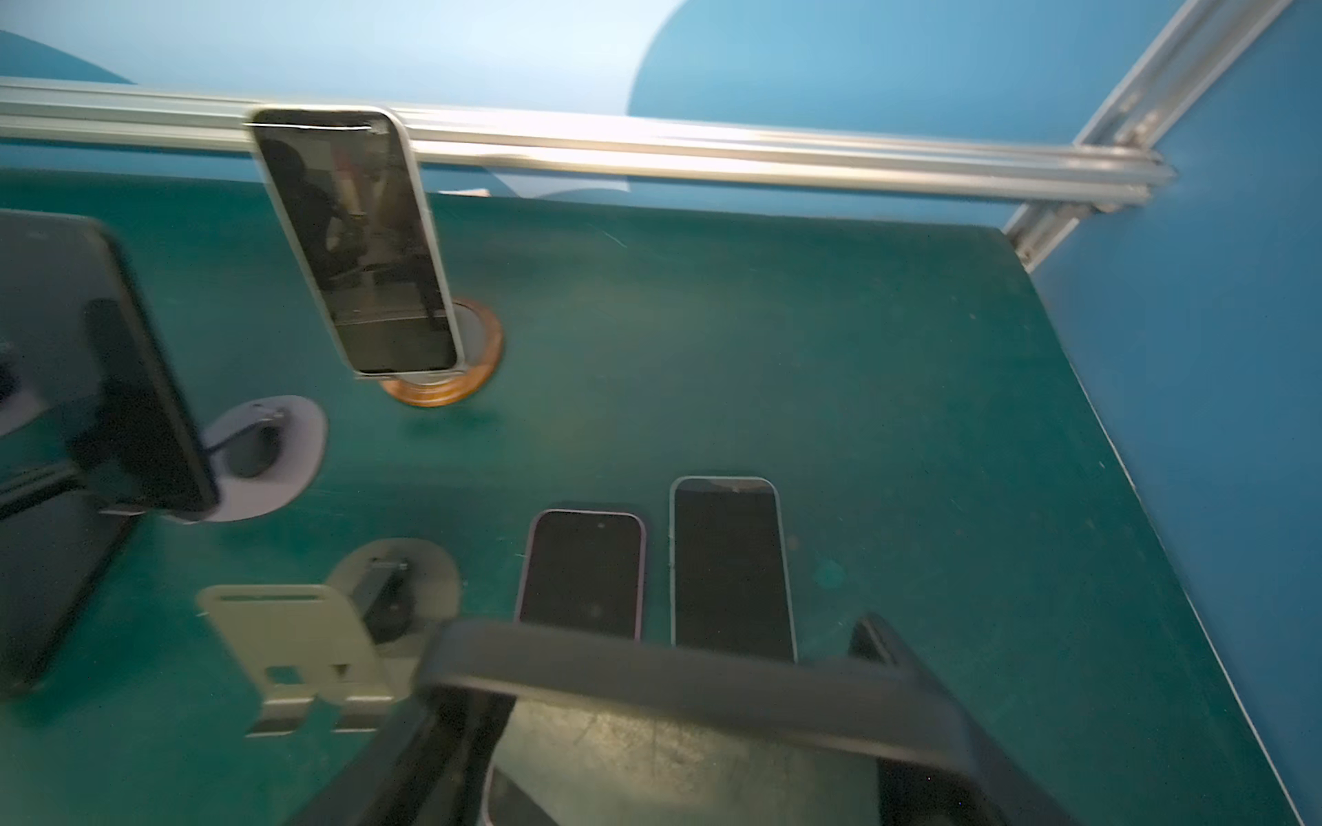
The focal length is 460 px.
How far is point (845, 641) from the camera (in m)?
0.276
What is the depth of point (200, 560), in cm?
27.9
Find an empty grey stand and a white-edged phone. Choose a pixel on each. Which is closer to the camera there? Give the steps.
Empty grey stand: pixel (300, 643), depth: about 19.4 cm
White-edged phone: pixel (358, 244), depth: about 25.2 cm
Comparison: 19.4 < 25.2
Answer: empty grey stand
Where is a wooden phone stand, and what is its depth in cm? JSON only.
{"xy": [444, 390], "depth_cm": 33.6}
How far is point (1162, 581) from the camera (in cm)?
30.2
